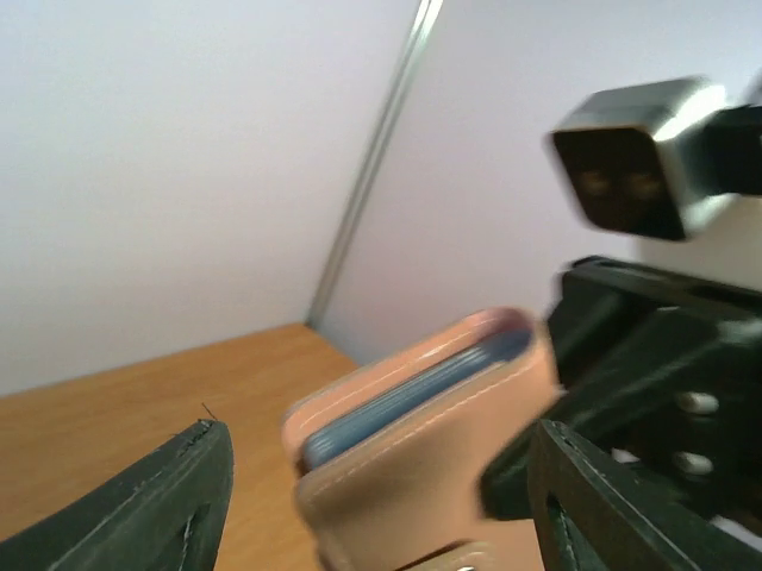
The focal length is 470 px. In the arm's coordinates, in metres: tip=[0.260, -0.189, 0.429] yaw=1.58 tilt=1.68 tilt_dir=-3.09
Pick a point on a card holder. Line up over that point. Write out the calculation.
Card holder: at (395, 500)
Spot straight below the gripper: (355, 503)
Error right in the picture ~ 0.011 m
Error up in the picture ~ 0.009 m
Picture right, in the arm's axes = (cos(yaw), sin(yaw)) = (cos(1.58), sin(1.58)) = (-0.009, 1.000)
Picture up, in the arm's axes = (-sin(yaw), cos(yaw)) = (-1.000, -0.009)
Move = error right * picture right + error up * picture up = 0.011 * (-0.009, 1.000) + 0.009 * (-1.000, -0.009) = (-0.009, 0.011) m
Target = tip + move = (0.260, -0.189) + (-0.009, 0.011) = (0.251, -0.178) m
Length of the move = sqrt((-0.009)**2 + 0.011**2) = 0.014 m
Lined up already (within 0.02 m)? 0.014 < 0.02, so yes
